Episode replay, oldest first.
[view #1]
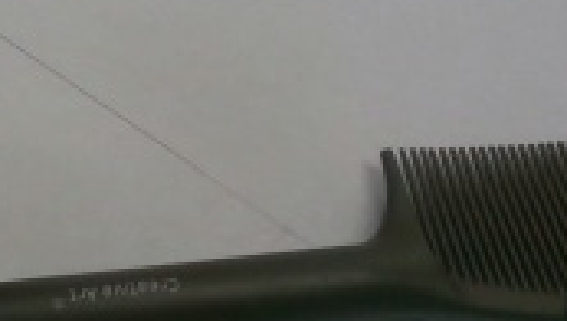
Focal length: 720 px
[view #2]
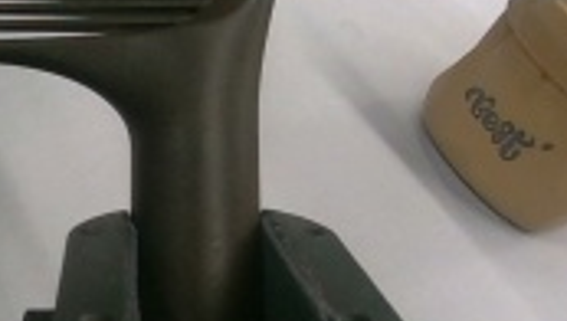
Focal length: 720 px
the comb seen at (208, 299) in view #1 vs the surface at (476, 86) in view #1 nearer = comb seen at (208, 299) in view #1
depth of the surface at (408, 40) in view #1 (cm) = 22.3
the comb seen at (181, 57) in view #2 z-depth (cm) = 9.1
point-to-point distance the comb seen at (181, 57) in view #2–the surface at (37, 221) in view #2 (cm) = 16.2
